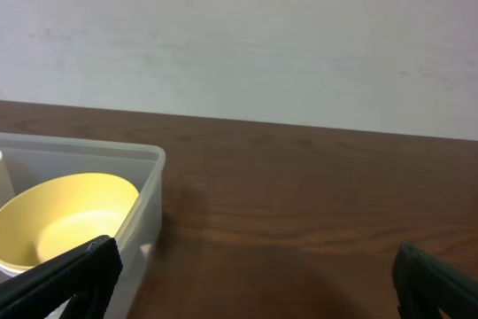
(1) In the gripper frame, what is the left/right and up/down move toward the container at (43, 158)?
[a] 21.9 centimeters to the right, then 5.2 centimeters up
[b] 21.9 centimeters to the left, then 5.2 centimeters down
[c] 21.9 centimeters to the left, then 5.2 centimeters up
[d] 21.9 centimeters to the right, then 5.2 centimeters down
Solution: b
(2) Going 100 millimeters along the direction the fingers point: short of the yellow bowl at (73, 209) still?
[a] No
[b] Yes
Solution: b
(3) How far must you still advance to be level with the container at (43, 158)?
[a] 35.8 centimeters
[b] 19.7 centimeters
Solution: b
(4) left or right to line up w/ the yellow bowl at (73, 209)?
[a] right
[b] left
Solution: b
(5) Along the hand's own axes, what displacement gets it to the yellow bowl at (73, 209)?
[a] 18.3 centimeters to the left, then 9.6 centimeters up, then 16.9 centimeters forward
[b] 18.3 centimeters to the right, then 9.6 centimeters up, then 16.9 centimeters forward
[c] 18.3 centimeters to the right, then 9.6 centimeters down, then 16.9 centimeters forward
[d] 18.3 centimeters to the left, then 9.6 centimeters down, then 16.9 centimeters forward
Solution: d
